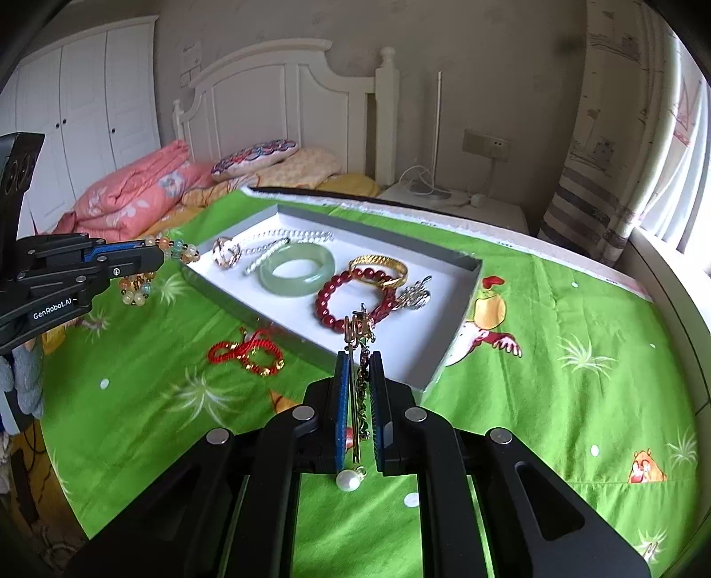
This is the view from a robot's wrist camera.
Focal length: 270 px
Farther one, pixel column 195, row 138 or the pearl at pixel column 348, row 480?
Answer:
Pixel column 195, row 138.
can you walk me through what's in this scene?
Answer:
a shallow tray of bracelets and other jewelry sits on a bright green cloth with cartoon prints, and a red bracelet lies on the cloth beside it. two black grippers are in view, one in front holding a dangly piece with a pearl-like bead and one on the left holding a beaded bracelet. behind them there's a white headboard, some bedding, a white wardrobe and a curtained window.
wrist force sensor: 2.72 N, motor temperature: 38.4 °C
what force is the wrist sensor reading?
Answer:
the wrist force sensor reads 2.72 N.
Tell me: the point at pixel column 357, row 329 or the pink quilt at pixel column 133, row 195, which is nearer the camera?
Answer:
The point at pixel column 357, row 329.
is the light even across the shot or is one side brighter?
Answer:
brighter on the right, by the window
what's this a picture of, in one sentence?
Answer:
it shows robot grippers handling jewelry around a tray on a green cartoon-print cloth in a bedroom.
